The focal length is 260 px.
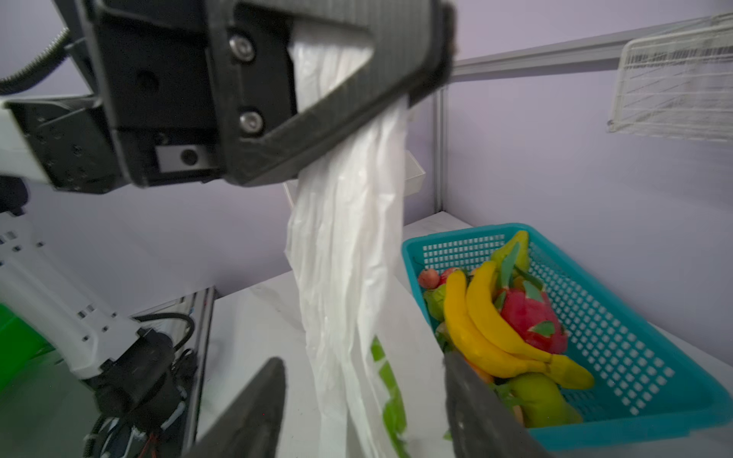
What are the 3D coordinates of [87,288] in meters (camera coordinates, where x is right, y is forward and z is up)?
(-0.348, 0.324, -0.080)

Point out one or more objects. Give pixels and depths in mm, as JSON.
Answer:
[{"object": "green pear", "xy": [543, 400], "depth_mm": 288}, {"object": "teal basket", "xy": [635, 357], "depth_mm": 308}, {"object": "dragon fruit", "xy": [528, 313], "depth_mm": 352}]

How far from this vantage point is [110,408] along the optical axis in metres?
0.335

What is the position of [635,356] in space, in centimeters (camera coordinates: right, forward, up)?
(33.0, 30.8, -15.2)

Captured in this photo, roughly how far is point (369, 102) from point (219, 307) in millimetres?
686

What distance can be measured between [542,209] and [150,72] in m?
0.662

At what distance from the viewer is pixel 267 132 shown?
8.9cm

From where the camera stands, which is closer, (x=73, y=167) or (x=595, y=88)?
(x=73, y=167)

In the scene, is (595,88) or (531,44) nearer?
(595,88)

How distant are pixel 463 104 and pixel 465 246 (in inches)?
14.65

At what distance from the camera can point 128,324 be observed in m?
0.343

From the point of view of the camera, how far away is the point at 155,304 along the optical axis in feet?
2.135

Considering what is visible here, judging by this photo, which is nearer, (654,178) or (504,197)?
(654,178)

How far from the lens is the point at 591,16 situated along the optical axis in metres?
0.396

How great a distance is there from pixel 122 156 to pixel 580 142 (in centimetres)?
61.2

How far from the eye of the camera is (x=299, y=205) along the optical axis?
96mm

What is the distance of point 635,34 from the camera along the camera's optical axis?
0.349 m

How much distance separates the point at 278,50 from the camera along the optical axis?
8.7 cm
